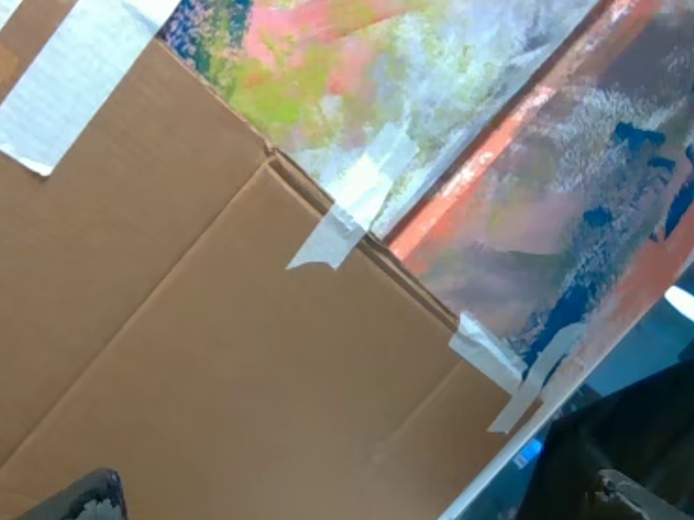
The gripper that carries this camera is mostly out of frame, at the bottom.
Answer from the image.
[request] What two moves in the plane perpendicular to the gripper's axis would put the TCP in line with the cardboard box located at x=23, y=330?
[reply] Move 24.9 centimeters left and 15.8 centimeters down.
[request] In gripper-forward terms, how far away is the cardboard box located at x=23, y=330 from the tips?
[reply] 32.9 centimeters ahead.
